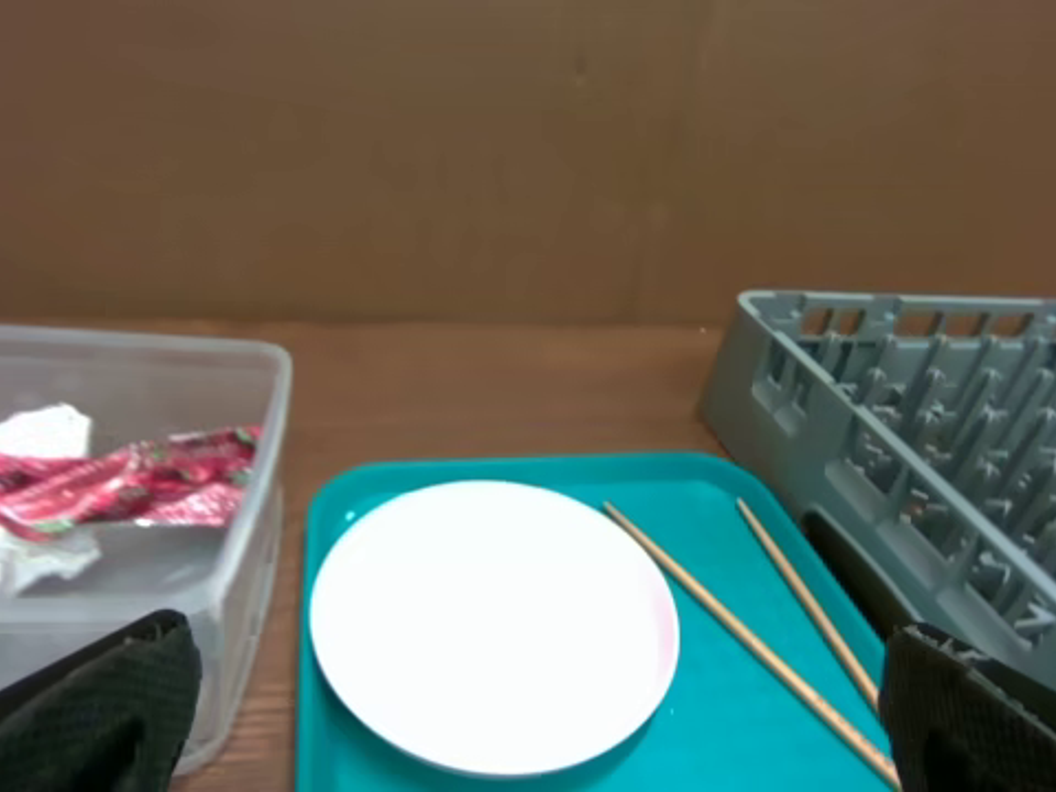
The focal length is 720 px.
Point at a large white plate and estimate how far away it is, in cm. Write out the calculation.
Location: (493, 614)
Edges: (311, 629), (676, 629)
Apparent size = 676 − 311 = 365 px
Real size ≈ 18.4 cm
Distance = focal length × real size / apparent size = 720 × 18.4 / 365 = 36.3 cm
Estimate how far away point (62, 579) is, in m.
0.35
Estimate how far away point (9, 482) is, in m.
0.32
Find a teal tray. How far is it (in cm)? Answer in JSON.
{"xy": [733, 735], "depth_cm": 34.5}
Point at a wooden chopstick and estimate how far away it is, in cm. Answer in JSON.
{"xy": [812, 700], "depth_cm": 36.4}
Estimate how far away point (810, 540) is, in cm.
46.3
